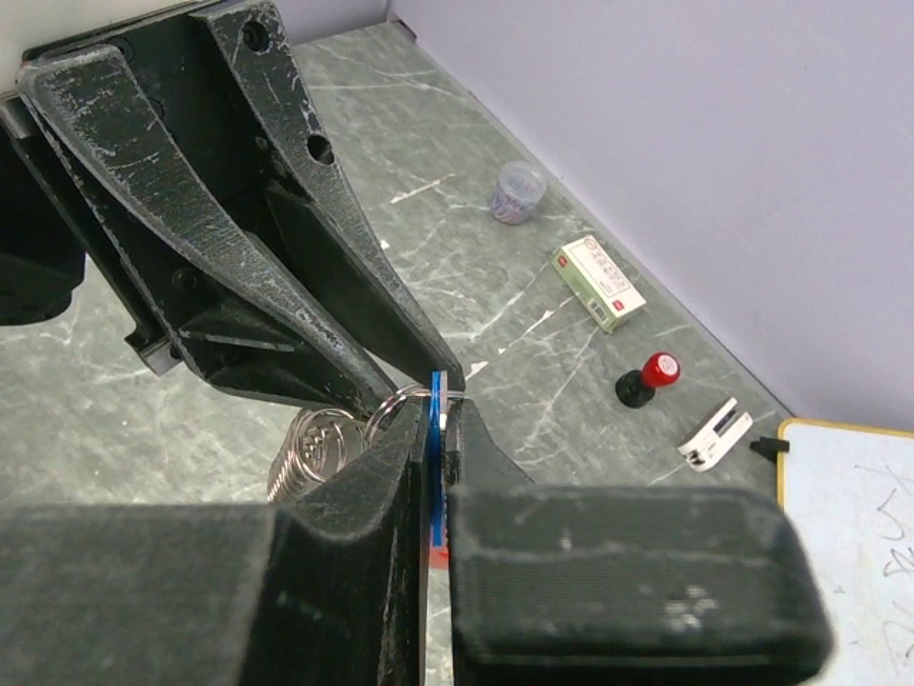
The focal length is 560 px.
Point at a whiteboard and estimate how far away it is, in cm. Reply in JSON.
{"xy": [846, 478], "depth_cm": 60.4}
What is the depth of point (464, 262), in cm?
66.7
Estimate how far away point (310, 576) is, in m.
0.040
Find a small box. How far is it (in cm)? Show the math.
Pixel: (581, 263)
Opposite edges: (569, 245), (626, 318)
Apparent span = √((626 - 569)² + (318 - 245)²) = 93 px
Physical span ≈ 11.2 cm
Distance from the camera = focal length × physical span / apparent span = 560 × 11.2 / 93 = 67.4 cm
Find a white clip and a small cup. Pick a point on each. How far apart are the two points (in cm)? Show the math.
White clip: pixel (719, 435), depth ≈ 62.5 cm
Small cup: pixel (521, 185), depth ≈ 68.7 cm
Gap across the image ≈ 36.5 cm
Depth gap = 68.7 - 62.5 = 6.2 cm
Straight-line distance = √(gap across the image² + depth gap²) = √(36.5² + 6.2²) = 37.0 cm
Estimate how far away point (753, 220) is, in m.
0.639
